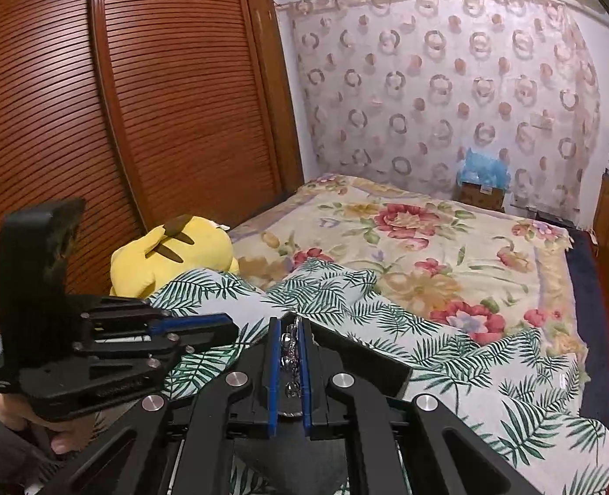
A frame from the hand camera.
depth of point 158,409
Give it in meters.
0.058

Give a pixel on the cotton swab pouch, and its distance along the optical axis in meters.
Not in view.

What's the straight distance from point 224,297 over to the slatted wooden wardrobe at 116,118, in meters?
0.732

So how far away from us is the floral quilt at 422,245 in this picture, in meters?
0.890

